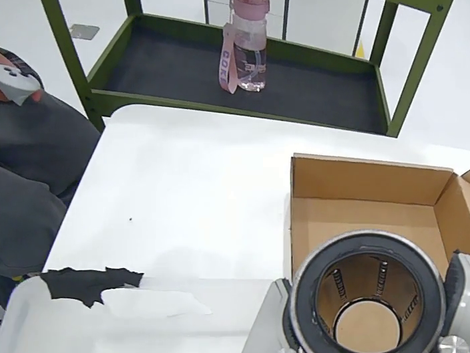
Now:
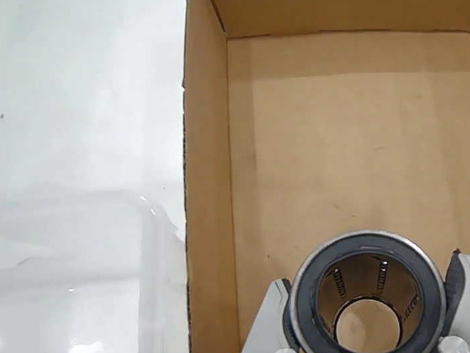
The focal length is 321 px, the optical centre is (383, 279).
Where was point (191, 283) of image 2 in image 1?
hidden
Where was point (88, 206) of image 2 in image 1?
[194, 287]
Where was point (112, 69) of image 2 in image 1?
[215, 204]
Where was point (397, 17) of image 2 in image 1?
[393, 195]
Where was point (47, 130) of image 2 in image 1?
[166, 235]
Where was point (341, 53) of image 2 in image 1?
[360, 212]
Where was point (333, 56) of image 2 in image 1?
[355, 213]
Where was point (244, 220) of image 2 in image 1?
hidden
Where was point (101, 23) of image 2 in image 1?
[207, 173]
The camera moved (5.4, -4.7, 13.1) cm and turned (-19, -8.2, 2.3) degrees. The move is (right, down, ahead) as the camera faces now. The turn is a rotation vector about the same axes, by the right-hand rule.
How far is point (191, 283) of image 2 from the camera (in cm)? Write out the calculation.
In image 1: hidden, so can't triangulate
Depth by eye: about 14.9 cm
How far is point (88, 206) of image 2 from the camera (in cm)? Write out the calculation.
In image 1: (194, 287)
Lens distortion: too large to triangulate
Depth by eye: about 21.4 cm
